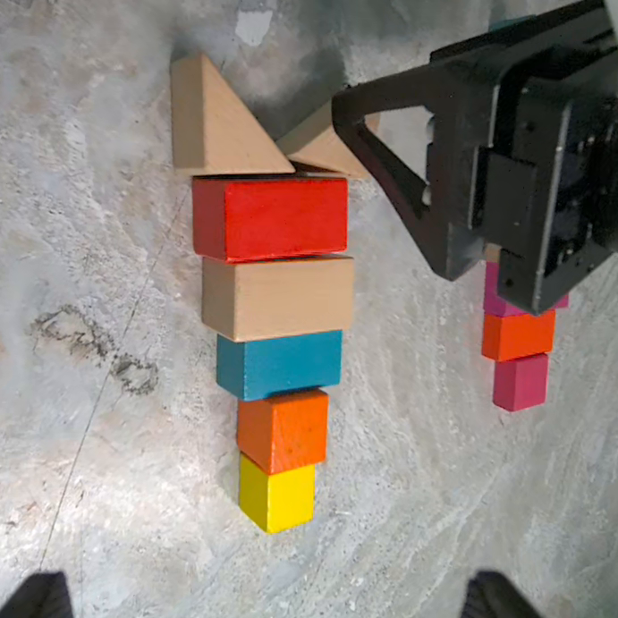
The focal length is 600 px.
1. Which direction of camera yaw, left or right, would take the pink cube at pixel <520, 380> farther from the middle of the image?
left
2. A point one quarter of the way from the pink cube at pixel <520, 380> toward the tan bar at pixel <278, 300> lies on which side of the pink cube at pixel <520, 380>, left or right?
left
3. A caption banner slides in from one edge of the photo. From which edge, bottom or top, must it come to cover the red bar at pixel <269, 219> before the yellow cube at pixel <278, 496>?
top
